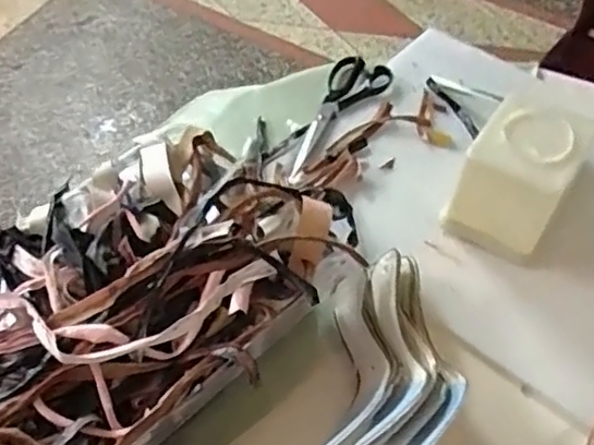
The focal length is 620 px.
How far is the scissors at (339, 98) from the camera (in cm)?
79.9
